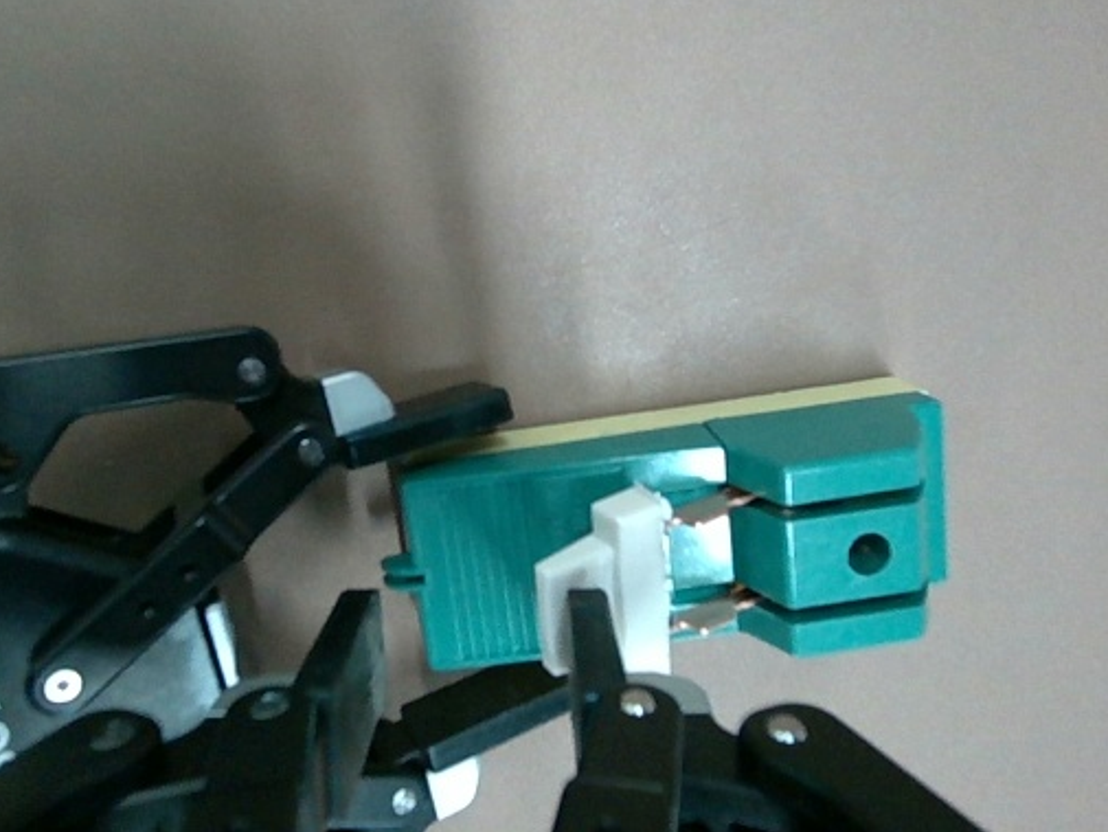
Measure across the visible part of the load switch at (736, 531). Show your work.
True size ≈ 12.4 cm
Edge pixels: (389, 581), (945, 502)
Size in the image = √((945 − 389)² + (581 − 502)²) = 562 px
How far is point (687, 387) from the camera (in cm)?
20.9
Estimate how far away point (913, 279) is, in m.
0.208
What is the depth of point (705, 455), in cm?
17.8
